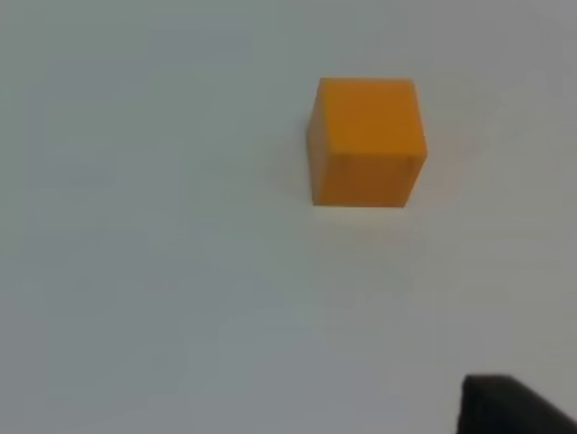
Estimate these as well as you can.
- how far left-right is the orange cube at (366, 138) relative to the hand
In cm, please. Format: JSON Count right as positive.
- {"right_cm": 7.6}
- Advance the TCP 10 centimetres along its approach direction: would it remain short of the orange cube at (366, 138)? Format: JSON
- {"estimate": true}
